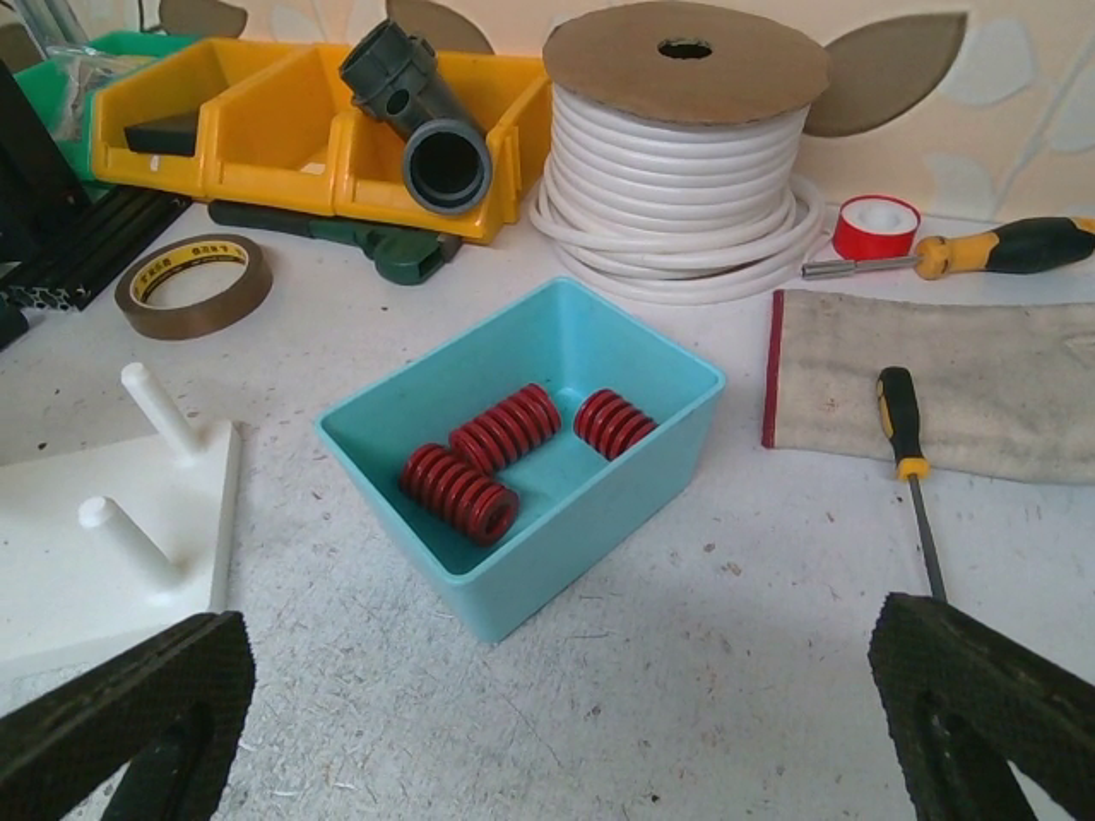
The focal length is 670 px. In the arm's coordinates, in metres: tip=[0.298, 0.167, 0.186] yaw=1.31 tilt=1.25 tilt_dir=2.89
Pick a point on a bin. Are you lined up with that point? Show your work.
Bin: pixel (563, 563)
Going straight down, the gripper lands: below the image
Offset right in the image ≈ -0.003 m
Offset up in the image ≈ 0.103 m
Image right, in the arm's axes = (cos(yaw), sin(yaw)) = (cos(1.31), sin(1.31)) = (0.258, 0.966)
Image up, in the arm's axes = (-sin(yaw), cos(yaw)) = (-0.966, 0.258)
Move = offset right × image right + offset up × image up = -0.003 × (0.258, 0.966) + 0.103 × (-0.966, 0.258) = (-0.100, 0.024) m
Target = tip + move = (0.298, 0.167) + (-0.100, 0.024) = (0.198, 0.191) m
Distance to move = √((-0.100)² + 0.024²) = 0.103 m
Lined up (within 0.02 m)? 0.103 ≥ 0.02, so no
